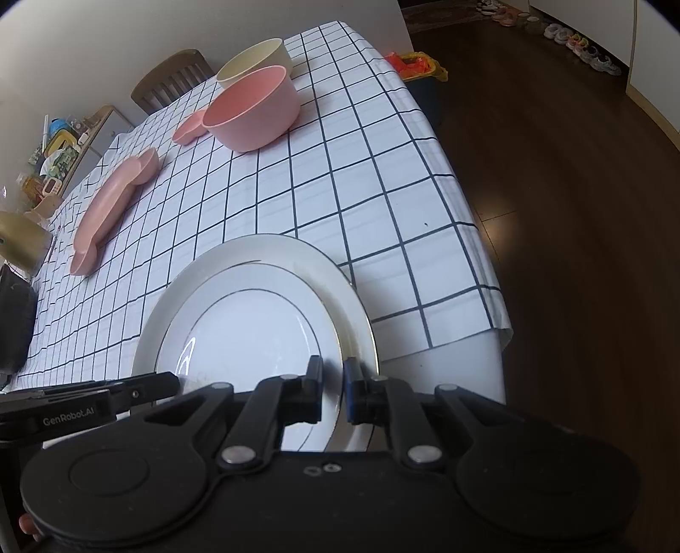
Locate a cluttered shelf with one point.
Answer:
(59, 149)

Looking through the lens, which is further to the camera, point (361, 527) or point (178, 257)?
point (178, 257)

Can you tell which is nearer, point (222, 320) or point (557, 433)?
point (557, 433)

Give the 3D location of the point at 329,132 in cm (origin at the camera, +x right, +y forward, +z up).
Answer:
(-0.4, 29.3, 15.8)

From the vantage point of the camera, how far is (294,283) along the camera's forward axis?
180 mm

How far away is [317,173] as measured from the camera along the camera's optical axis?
10.76 inches

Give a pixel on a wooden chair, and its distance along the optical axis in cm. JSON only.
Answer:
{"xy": [169, 81], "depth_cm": 100.0}

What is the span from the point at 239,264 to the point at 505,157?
1217 mm

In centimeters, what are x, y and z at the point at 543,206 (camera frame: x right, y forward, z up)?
(73.6, 90.2, 28.7)

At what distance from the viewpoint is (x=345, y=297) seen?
162 mm

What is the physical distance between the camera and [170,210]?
0.36 m

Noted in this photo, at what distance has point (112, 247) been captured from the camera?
1.308ft

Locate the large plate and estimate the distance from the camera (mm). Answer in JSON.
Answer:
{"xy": [357, 314], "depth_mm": 157}

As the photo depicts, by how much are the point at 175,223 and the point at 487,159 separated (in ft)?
3.78

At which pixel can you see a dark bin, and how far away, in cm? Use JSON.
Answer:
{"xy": [420, 81], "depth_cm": 101.3}

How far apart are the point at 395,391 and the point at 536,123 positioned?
1499 millimetres

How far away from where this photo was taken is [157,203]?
382 mm

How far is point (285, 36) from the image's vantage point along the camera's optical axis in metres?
0.96

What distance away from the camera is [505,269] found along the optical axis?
879 mm

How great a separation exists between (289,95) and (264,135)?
5.2 centimetres

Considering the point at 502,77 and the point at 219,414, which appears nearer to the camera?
the point at 219,414
